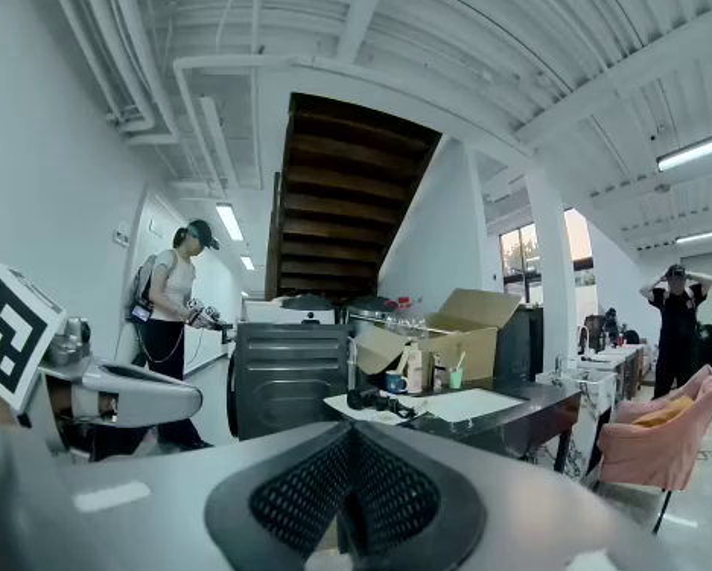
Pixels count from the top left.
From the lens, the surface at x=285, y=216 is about 2.24 metres away.
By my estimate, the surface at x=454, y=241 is 1.76 metres from the camera.
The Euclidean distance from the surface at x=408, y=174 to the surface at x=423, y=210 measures 0.38 metres.
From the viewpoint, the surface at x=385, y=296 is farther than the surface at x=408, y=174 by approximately 0.81 metres.
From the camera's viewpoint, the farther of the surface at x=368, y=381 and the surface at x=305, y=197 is the surface at x=305, y=197.
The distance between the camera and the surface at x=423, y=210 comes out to 2.17 metres.
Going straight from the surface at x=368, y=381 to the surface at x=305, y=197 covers 1.77 metres.
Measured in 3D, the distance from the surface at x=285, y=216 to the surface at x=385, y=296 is 1.48 metres.
